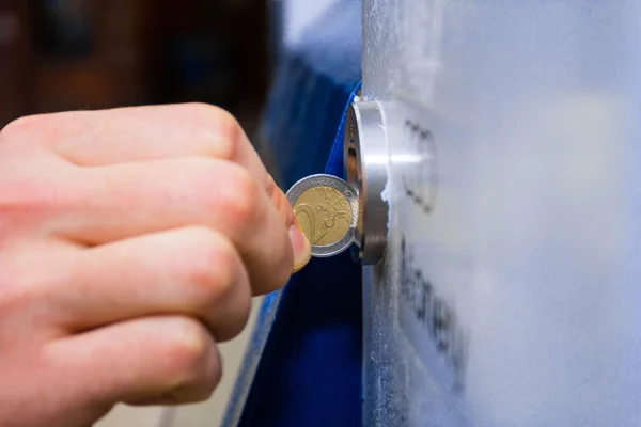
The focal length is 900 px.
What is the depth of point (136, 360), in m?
0.178
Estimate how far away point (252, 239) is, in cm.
19.2
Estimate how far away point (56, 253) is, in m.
0.183
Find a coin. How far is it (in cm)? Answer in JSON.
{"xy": [325, 212], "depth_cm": 27.9}
